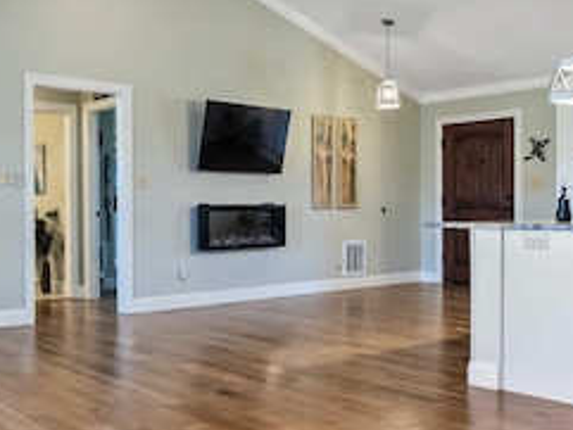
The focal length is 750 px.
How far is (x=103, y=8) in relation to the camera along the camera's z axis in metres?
6.50

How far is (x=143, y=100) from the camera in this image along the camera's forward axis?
6.81m

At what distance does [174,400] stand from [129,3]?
4.22m

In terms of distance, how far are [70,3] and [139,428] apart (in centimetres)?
428

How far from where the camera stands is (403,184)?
9.82 m

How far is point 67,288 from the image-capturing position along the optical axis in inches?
310

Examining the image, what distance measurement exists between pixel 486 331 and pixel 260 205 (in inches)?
152

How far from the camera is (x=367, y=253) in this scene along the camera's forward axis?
365 inches

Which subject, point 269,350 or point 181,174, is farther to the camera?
point 181,174

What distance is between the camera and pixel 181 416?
340 cm

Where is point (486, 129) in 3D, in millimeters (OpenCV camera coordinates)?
(2247, -988, 9595)

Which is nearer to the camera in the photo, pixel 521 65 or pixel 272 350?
pixel 272 350

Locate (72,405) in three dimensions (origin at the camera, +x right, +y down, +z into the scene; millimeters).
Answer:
(-1041, 927, 3498)

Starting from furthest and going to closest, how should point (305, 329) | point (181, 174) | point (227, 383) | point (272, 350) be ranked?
point (181, 174) > point (305, 329) > point (272, 350) > point (227, 383)

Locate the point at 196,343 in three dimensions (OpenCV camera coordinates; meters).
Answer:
(-0.66, 0.92, 5.31)

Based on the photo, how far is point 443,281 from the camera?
983 centimetres

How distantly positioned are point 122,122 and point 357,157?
337 cm

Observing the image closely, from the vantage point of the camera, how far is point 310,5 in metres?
8.07

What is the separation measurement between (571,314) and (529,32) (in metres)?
4.60

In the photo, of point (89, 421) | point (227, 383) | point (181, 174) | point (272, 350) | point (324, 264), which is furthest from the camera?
point (324, 264)

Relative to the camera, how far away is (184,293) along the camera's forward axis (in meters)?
7.12

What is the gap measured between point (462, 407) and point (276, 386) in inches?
36.5

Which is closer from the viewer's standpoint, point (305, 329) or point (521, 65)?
point (305, 329)
